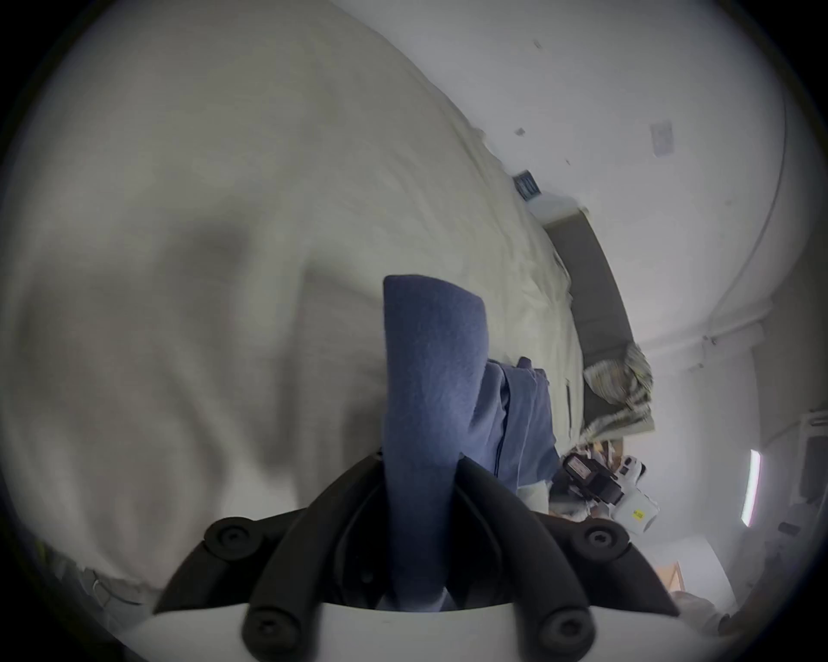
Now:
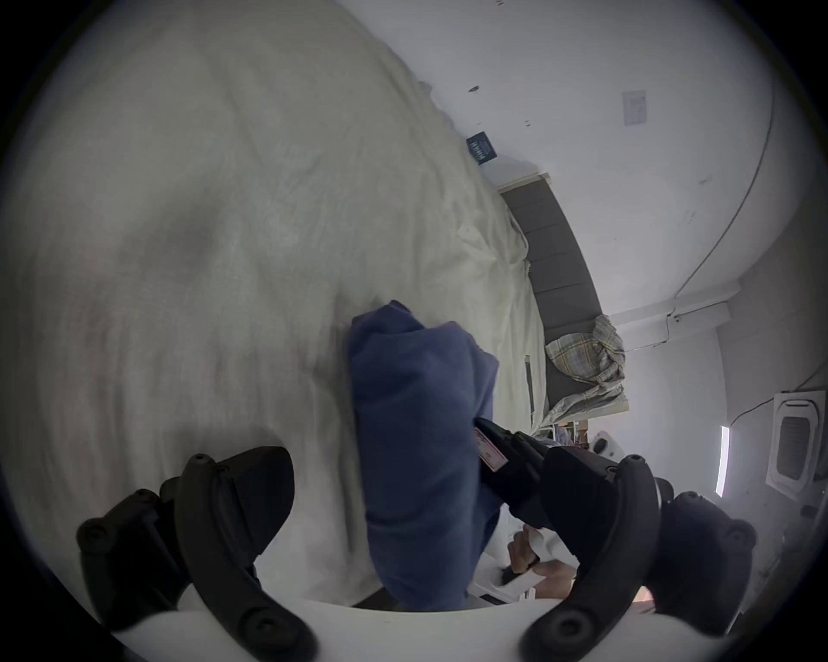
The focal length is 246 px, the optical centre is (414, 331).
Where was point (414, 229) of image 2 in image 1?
[502, 296]
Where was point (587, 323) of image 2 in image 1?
[620, 351]
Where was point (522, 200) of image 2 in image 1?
[564, 235]
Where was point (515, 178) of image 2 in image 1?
[557, 213]
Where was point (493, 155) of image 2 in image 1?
[537, 192]
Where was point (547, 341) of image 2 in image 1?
[585, 367]
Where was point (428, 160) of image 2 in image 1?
[502, 232]
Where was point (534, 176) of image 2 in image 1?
[574, 209]
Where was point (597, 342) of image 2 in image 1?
[628, 368]
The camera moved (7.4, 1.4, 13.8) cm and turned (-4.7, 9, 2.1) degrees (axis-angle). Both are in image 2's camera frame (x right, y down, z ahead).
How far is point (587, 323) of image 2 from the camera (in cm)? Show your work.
In image 1: (620, 351)
Lens distortion: too large to triangulate
Depth: about 78.3 cm
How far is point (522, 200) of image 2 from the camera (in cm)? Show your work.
In image 1: (564, 235)
Lens distortion: too large to triangulate
Depth: about 105.1 cm
